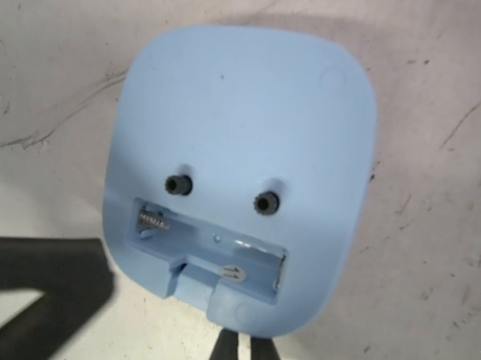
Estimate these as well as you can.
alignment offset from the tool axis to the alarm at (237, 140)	Left 0.2 cm; up 7.0 cm
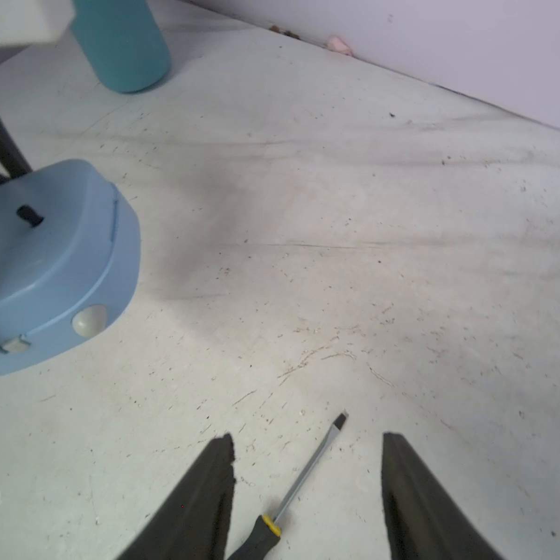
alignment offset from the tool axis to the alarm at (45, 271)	Left 10.0 cm; up 3.4 cm
